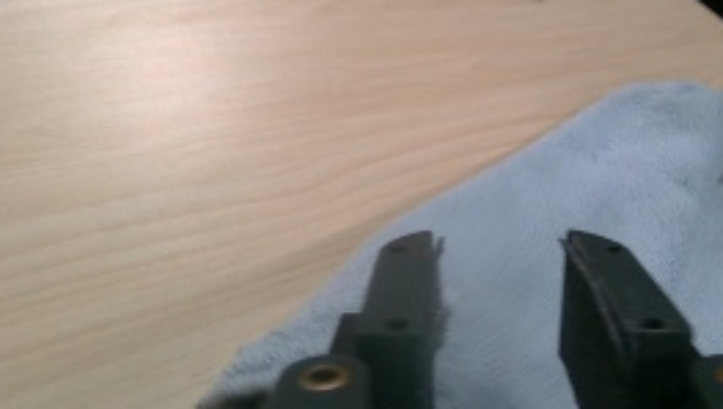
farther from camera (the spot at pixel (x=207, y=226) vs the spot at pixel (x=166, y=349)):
The spot at pixel (x=207, y=226)
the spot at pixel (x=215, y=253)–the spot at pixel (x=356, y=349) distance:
166 mm
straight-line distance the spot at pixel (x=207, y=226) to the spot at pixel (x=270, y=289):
37 mm
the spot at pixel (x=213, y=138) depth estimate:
276 mm
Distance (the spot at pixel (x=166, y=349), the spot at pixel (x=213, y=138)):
106 mm
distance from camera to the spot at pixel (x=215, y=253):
233 mm
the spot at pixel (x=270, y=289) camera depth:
228 mm
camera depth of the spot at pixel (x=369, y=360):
75 mm
